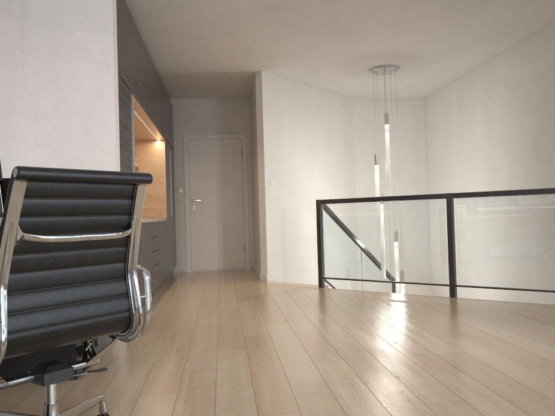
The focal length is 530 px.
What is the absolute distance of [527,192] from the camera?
15.2 feet

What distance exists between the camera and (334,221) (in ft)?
19.5

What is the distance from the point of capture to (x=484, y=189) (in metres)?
6.82

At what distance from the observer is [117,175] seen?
1721 millimetres

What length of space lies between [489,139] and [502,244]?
230 cm

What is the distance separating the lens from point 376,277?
560 centimetres

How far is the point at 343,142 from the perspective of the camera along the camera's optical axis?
8317mm

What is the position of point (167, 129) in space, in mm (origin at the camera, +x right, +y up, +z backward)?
(-1524, 1086, -7375)

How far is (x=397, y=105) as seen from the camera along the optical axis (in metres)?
8.65

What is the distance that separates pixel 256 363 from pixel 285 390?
1.70ft

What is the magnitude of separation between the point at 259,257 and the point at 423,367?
14.3ft

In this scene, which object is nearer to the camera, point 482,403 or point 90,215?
point 90,215

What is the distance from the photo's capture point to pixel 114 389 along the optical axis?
8.68 ft

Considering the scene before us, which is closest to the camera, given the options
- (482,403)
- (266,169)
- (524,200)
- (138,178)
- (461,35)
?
(138,178)

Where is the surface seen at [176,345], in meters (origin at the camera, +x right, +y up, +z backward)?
(-0.66, -0.90, -3.51)

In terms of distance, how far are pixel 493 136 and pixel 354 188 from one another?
2.51 m

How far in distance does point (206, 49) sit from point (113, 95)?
94.8 inches

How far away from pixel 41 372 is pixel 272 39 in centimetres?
454

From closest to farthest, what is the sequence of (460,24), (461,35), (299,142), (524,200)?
(524,200) < (460,24) < (461,35) < (299,142)

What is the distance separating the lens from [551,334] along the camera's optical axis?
3443mm

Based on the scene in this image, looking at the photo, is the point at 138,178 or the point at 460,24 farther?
the point at 460,24

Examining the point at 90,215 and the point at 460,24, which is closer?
the point at 90,215

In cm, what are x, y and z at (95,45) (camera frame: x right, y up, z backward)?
(-126, 113, -370)
